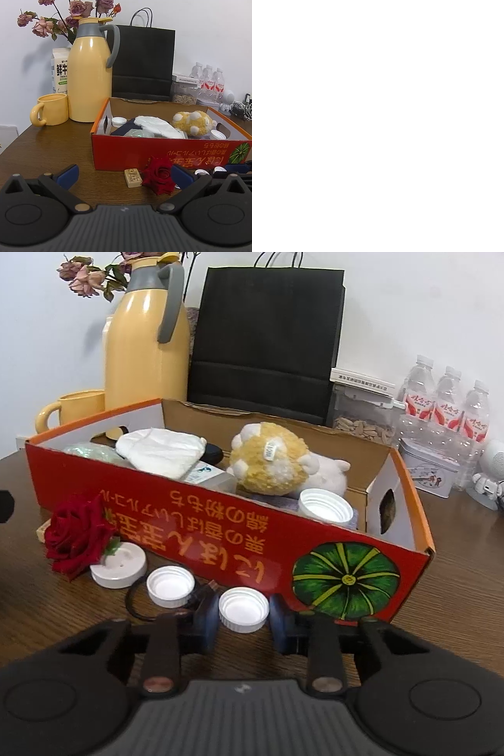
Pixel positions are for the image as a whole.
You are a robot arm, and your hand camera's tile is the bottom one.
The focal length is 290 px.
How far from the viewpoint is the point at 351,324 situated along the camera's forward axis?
0.462 metres

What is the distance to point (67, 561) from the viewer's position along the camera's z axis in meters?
0.165

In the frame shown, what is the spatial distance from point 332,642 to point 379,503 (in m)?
0.224

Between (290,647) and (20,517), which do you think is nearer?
(290,647)

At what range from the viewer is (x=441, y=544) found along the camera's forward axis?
27.6 cm

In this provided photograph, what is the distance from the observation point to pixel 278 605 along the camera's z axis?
0.385ft

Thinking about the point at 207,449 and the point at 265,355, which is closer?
the point at 207,449

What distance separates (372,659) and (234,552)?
109 mm

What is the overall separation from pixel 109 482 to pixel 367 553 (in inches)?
6.43

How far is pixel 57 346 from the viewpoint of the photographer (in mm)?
688

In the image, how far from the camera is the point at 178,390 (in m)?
0.423

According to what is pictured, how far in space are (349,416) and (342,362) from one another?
0.159m

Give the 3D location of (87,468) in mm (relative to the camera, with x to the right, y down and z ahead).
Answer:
(-114, -27, 179)

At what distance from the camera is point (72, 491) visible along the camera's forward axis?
19.8cm

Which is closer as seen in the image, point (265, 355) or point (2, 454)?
point (265, 355)

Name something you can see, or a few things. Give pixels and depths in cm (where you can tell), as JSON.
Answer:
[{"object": "white disc", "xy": [119, 561], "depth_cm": 17.9}, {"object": "yellow plush toy", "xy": [274, 462], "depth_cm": 20.1}, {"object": "black ring", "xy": [135, 603]}, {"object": "red cardboard box", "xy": [205, 520], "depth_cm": 16.1}, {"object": "white cloth", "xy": [162, 452], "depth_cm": 22.8}]

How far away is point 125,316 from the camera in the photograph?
0.335 meters

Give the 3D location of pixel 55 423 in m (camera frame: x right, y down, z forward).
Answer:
(-0.694, -0.308, 0.825)
